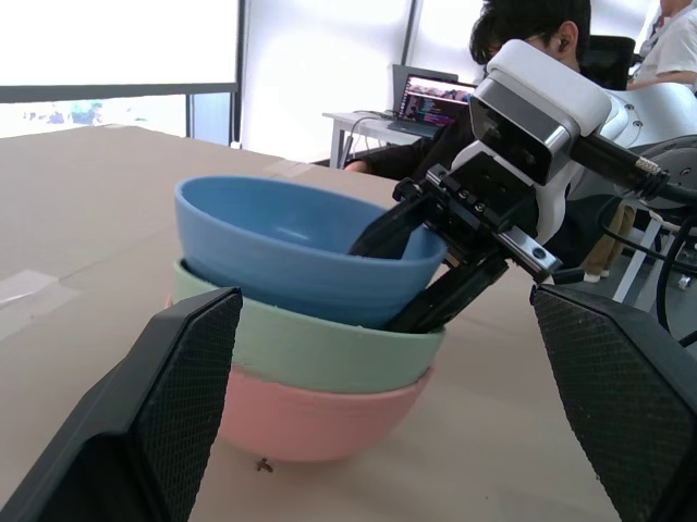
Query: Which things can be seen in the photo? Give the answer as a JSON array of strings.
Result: ["blue bowl", "green bowl", "pink bowl", "robot arm", "black gripper fingers", "table", "laptop", "people", "cables", "windows"]
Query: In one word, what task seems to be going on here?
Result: Stacking
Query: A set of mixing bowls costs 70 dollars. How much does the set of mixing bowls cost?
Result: The set of mixing bowls costs 70 dollars.
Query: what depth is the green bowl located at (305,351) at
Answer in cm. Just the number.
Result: 15.9
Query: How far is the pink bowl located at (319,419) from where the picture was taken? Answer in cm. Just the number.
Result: 17.1
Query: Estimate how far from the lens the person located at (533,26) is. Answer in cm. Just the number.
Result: 88.3
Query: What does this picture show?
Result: A robot arm's black gripper holds the edge of a blue bowl that sits on top of a green bowl and a pink bowl on a table, with people and a laptop in the background.
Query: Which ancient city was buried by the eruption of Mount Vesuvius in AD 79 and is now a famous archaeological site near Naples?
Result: Pompeii
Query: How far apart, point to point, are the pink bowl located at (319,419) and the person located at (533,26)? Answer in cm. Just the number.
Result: 98.8
